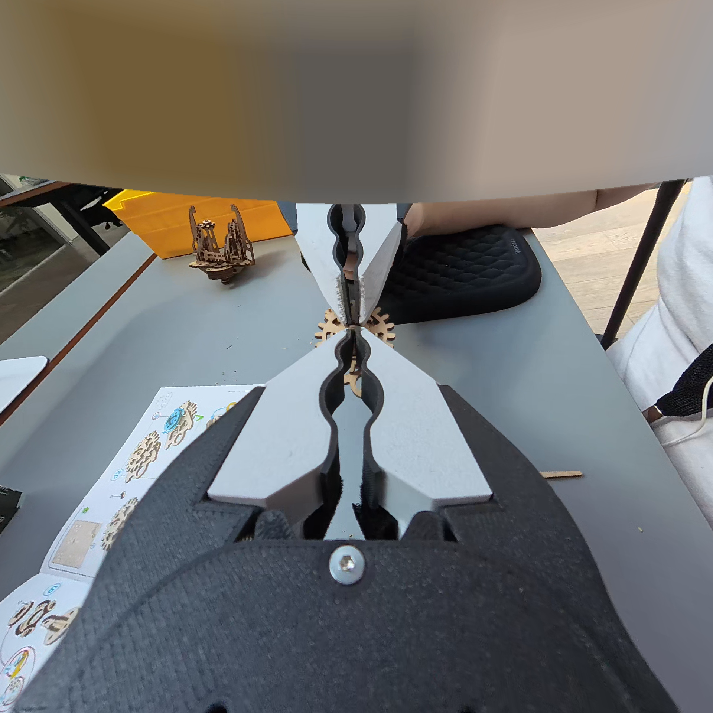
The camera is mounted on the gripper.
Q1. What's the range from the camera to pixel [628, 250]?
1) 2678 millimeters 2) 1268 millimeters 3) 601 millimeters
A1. 2) 1268 millimeters

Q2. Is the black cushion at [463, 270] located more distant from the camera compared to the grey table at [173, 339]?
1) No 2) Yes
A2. 1) No

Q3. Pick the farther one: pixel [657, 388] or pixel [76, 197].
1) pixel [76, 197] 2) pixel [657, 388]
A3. 1) pixel [76, 197]

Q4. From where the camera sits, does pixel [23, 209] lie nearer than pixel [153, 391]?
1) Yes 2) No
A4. 2) No

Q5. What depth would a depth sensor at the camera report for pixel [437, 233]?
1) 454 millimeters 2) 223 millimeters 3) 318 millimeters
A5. 3) 318 millimeters

